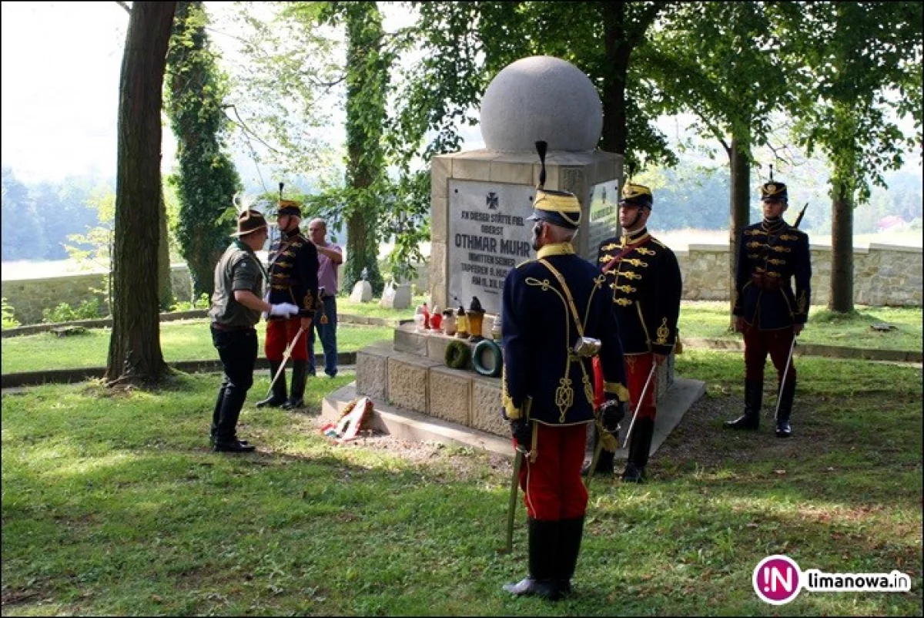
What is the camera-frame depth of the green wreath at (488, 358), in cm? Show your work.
Edges: (487, 339), (487, 376)
True size parallel to the image plane ≈ 29.3 cm
Size in pixels = 376 - 339 = 37 px
Focal length ≈ 1100 px
Distance = focal length * true size / size in pixels = 1100 * 29.3 / 37 = 871.1 cm
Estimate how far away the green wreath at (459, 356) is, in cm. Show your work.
Edges: (457, 339), (457, 369)
True size parallel to the image plane ≈ 23.9 cm
Size in pixels = 369 - 339 = 30 px
Distance = focal length * true size / size in pixels = 1100 * 23.9 / 30 = 876.3 cm
